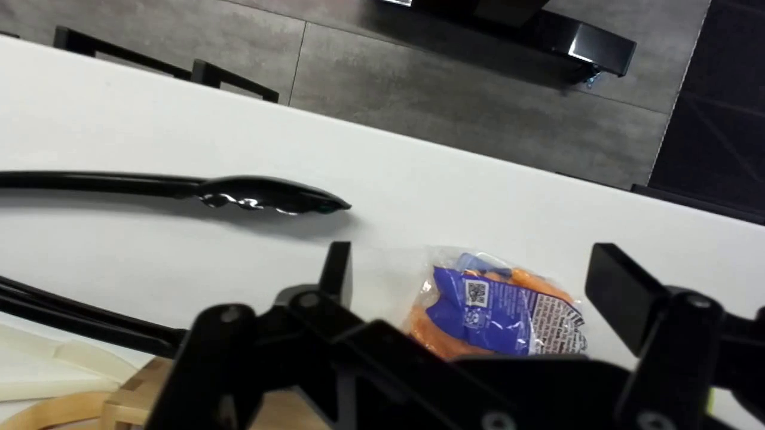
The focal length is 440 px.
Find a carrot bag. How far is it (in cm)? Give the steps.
Pixel: (490, 309)
Endpoints: (413, 305), (571, 298)
Size in pixels = sqrt((571 - 413)**2 + (305 - 298)**2) = 158 px
True size ~ 8.6 cm
Distance = focal length * true size / size in pixels = 440 * 8.6 / 158 = 23.9 cm
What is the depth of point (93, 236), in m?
0.259
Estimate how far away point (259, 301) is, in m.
0.264
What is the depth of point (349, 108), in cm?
105.2
